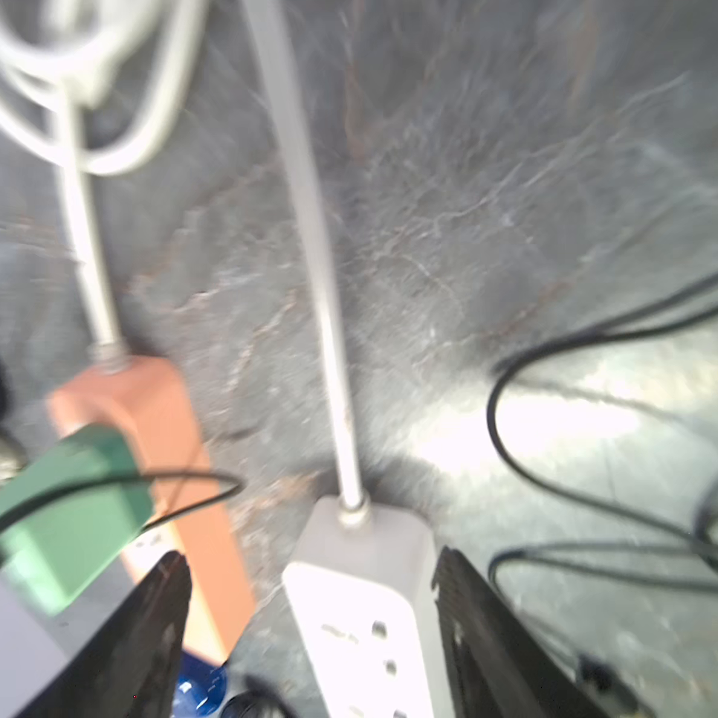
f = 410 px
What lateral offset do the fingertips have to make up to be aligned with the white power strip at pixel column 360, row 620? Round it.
2 centimeters right

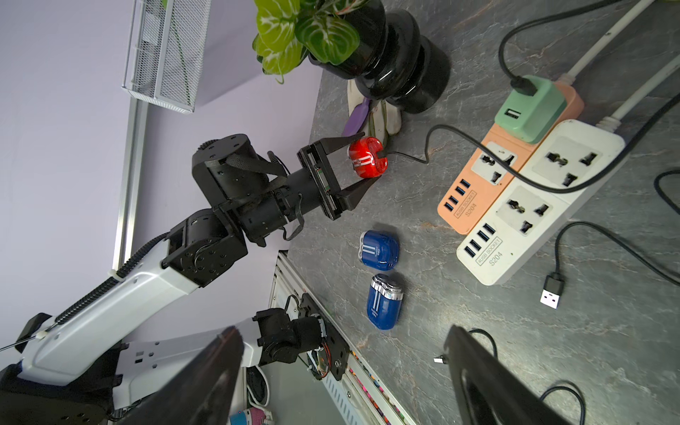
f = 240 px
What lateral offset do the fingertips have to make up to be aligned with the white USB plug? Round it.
20 centimeters right

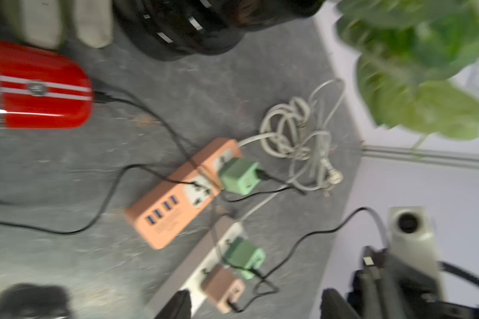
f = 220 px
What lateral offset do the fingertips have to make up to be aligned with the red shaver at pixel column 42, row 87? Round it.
15 centimeters left

